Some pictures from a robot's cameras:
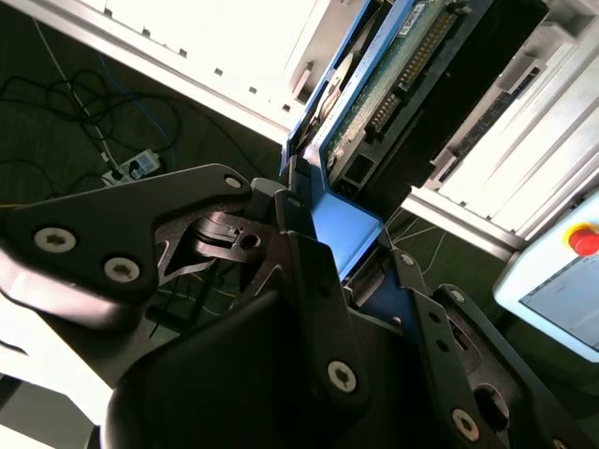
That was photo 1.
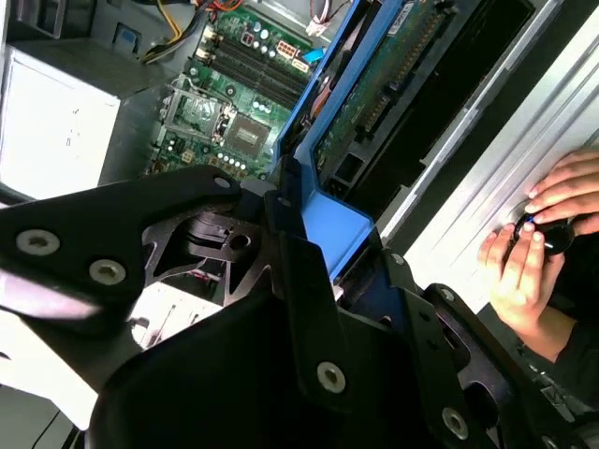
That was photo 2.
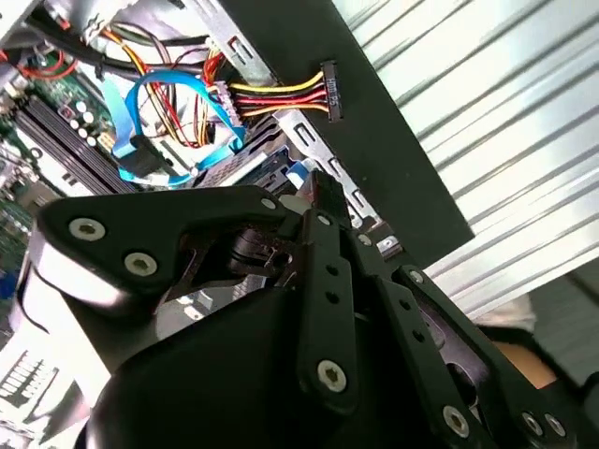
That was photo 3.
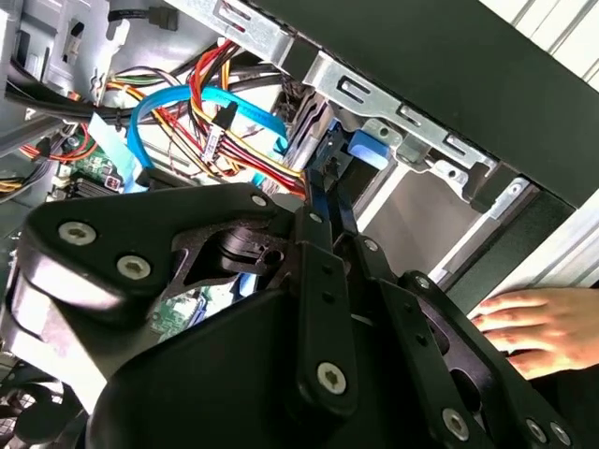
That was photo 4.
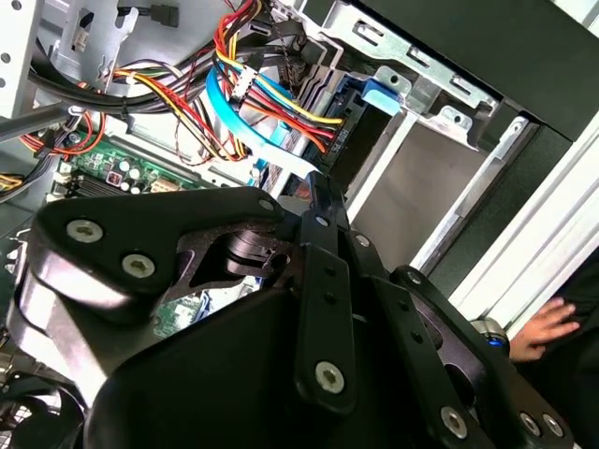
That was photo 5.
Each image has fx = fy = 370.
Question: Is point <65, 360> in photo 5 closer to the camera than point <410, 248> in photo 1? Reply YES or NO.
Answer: YES.

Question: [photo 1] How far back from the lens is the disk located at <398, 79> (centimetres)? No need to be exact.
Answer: 12 cm.

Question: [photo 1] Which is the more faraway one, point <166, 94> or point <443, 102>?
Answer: Point <166, 94>.

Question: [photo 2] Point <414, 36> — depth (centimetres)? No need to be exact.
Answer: 12 cm.

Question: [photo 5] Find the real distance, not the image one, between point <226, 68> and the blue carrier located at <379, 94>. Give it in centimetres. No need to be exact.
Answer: 7 cm.

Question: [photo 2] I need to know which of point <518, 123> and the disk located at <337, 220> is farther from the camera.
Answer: Point <518, 123>.

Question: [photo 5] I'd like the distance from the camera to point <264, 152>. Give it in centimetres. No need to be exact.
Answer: 17 cm.

